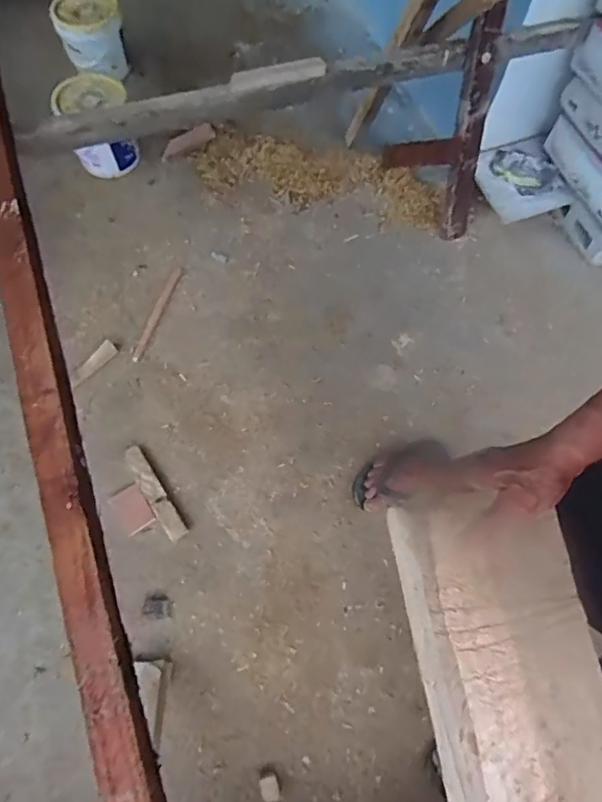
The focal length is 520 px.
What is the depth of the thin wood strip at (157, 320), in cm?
134.0
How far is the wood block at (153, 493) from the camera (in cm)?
115.4
